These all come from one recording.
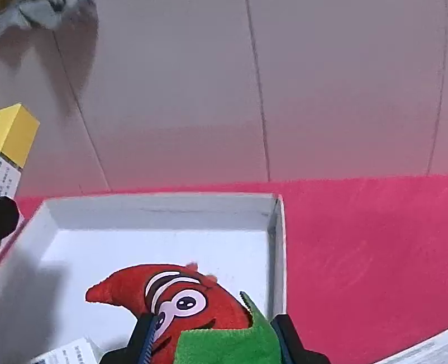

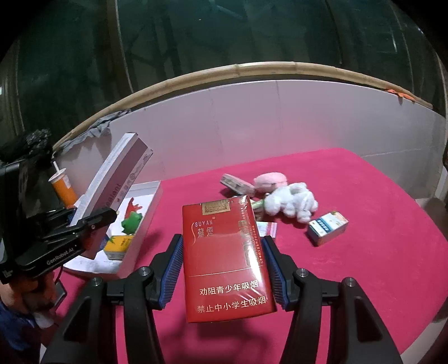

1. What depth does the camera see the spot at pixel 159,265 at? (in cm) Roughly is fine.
8
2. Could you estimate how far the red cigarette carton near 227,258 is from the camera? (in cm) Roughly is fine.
10
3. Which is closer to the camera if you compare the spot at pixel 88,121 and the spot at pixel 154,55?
spot at pixel 88,121
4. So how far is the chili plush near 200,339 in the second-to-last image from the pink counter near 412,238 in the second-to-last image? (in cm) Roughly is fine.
27
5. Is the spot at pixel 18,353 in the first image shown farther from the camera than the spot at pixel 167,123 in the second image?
Nope
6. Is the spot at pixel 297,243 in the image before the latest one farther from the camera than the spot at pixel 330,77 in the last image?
Nope
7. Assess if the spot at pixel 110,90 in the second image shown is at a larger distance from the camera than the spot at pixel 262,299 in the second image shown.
Yep
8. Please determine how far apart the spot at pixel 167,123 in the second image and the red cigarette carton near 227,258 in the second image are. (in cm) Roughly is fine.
47
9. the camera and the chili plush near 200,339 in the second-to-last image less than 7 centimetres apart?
Nope
